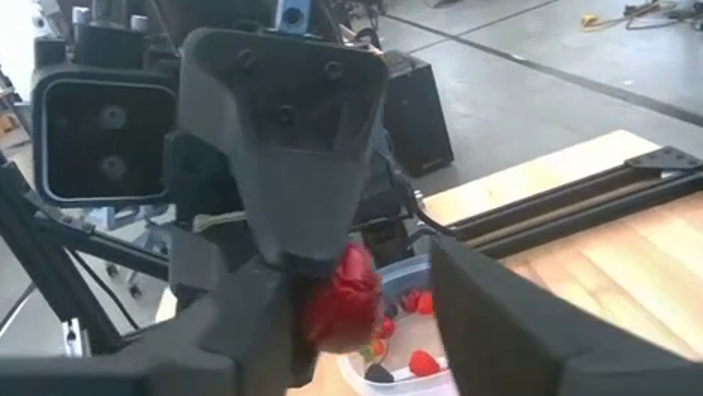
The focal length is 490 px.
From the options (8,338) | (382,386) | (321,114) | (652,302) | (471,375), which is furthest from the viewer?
(8,338)

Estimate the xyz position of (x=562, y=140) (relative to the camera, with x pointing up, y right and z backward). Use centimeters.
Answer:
(30.0, 108.9, -253.8)

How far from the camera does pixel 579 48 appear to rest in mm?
3621

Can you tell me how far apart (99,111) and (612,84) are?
3.289 m

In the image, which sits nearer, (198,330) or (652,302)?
(198,330)

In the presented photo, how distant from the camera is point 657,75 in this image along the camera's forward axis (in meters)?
2.859

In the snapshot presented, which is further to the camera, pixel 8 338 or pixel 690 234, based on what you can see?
pixel 8 338

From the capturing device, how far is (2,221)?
49.7cm

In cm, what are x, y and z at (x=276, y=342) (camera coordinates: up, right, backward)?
(-2.4, -1.2, -8.0)

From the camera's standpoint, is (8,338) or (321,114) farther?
(8,338)

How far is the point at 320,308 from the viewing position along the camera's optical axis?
10.0 centimetres

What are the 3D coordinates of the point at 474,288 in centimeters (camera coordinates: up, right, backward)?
(-1.5, 2.0, -8.2)

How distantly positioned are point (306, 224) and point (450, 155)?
267.9 cm

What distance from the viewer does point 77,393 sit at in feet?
0.110

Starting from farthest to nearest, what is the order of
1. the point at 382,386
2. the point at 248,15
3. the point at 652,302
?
the point at 652,302, the point at 382,386, the point at 248,15

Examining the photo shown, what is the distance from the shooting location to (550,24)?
426.3 centimetres

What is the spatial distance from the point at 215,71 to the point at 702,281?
1.726ft

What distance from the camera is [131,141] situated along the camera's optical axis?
0.582ft

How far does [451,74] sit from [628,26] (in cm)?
135.5

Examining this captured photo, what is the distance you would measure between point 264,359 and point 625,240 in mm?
589

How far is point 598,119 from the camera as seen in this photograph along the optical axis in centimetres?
263.0

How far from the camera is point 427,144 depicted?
103.65 inches

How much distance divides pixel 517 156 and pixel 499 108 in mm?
659
